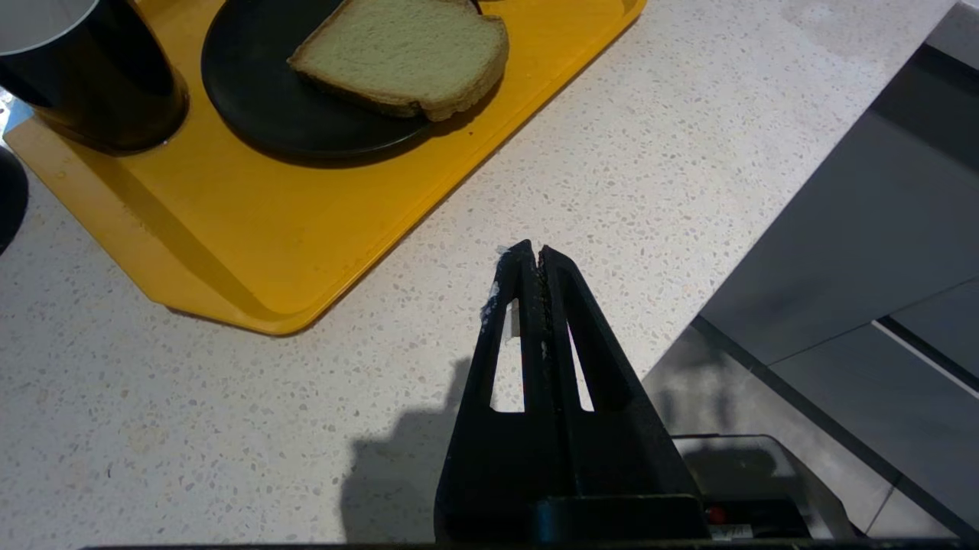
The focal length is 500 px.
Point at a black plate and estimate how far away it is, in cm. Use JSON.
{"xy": [297, 123], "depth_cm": 33.8}
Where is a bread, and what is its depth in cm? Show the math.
Position in the image: (406, 54)
Edge pixels: (288, 60), (505, 60)
Span in pixels = 505 - 288 = 217 px
Real span: about 15.1 cm
Depth = focal length * real span / span in pixels = 500 * 15.1 / 217 = 34.8 cm
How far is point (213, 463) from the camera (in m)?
0.27
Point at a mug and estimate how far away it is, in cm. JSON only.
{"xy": [86, 67], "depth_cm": 28.7}
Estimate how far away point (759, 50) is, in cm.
38.3
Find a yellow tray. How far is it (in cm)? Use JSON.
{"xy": [242, 234], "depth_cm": 32.4}
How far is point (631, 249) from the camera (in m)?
0.32
